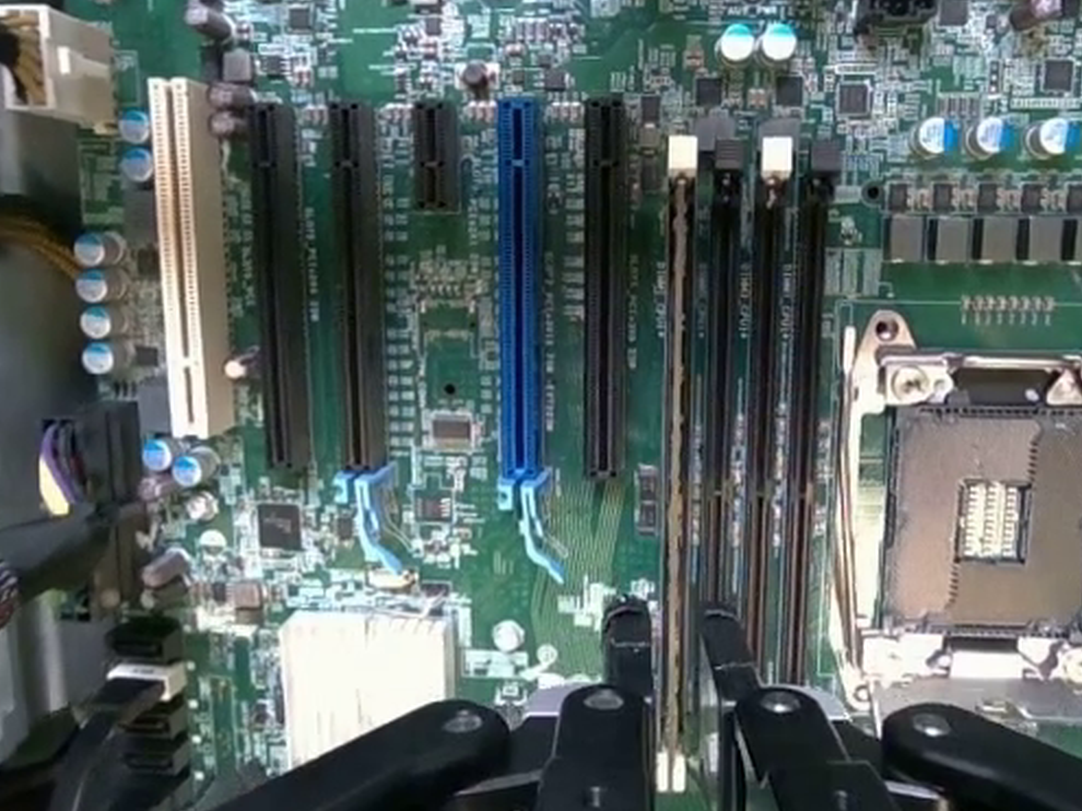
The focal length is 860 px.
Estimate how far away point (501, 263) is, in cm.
20.6
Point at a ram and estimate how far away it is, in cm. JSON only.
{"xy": [680, 484], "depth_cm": 21.6}
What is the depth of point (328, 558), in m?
0.23
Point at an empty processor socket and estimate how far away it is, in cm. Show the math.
Position in the image: (986, 506)
Opposite edges: (986, 632), (999, 410)
Size in pixels = sqrt((999 - 986)**2 + (632 - 410)**2) = 222 px
Physical size ~ 5.7 cm
Distance from the camera = focal length * physical size / size in pixels = 860 * 5.7 / 222 = 22.1 cm
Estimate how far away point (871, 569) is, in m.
0.21
